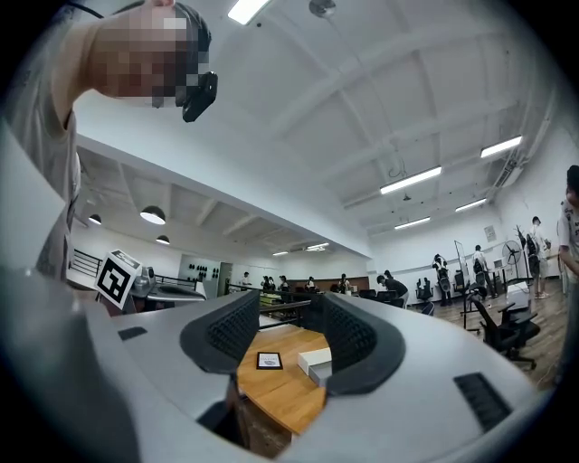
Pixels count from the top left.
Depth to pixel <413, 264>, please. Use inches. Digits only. 147.7
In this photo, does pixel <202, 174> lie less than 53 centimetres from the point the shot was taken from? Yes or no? no
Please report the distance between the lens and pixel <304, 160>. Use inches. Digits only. 109.7
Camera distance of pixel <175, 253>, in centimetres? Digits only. 478.2
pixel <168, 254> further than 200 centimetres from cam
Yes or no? yes
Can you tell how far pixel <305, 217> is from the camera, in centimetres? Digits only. 232.1
